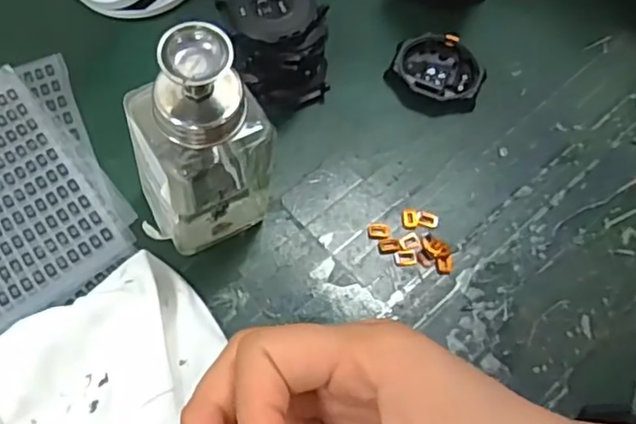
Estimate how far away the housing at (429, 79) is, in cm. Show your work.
Edges: (384, 75), (486, 75)
True size: about 6.1 cm
Apparent size = 486 - 384 = 102 px
Focal length: about 620 px
Distance = focal length * true size / apparent size = 620 * 6.1 / 102 = 37.1 cm
